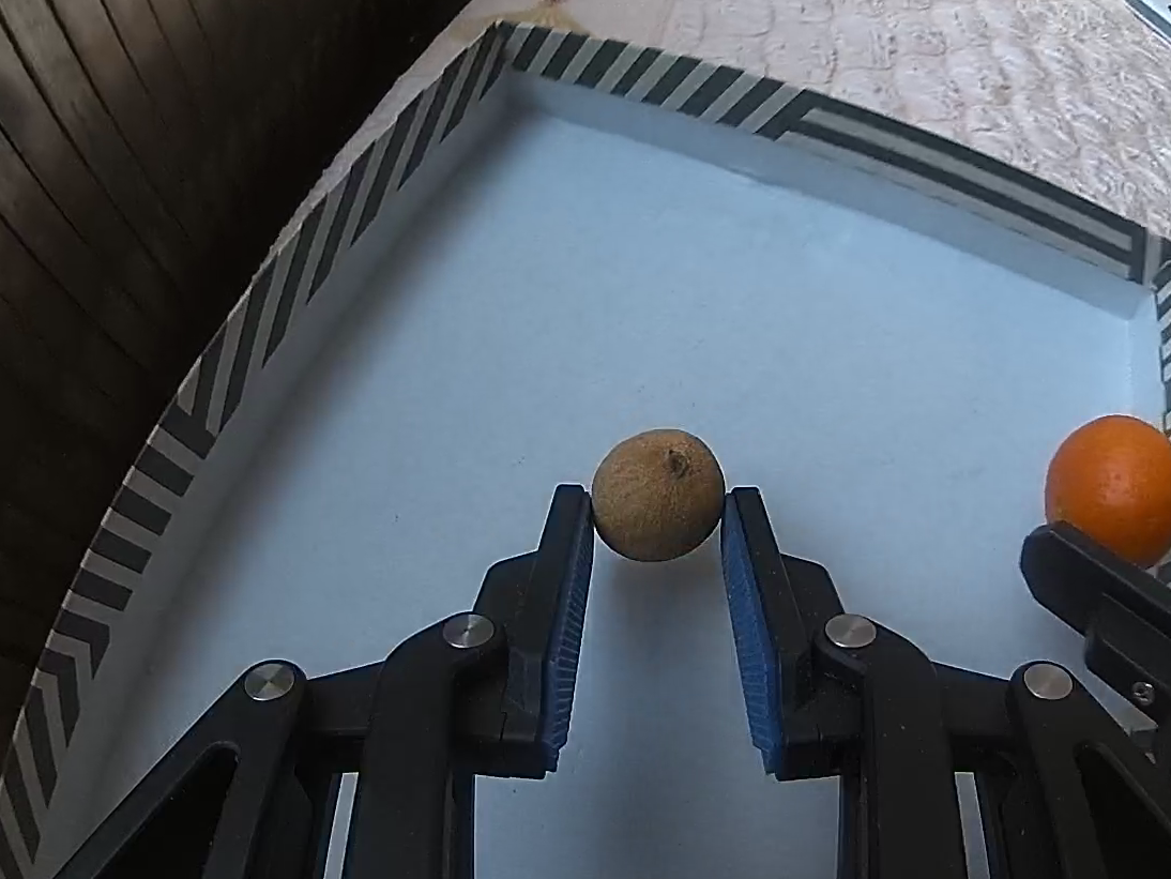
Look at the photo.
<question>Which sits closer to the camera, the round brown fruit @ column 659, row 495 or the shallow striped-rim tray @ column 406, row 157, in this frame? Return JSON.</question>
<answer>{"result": "round brown fruit"}</answer>
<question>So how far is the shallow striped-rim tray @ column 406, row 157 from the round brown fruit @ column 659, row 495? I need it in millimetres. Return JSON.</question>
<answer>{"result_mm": 117}</answer>
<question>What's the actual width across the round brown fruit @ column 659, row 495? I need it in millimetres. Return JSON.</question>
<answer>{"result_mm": 24}</answer>
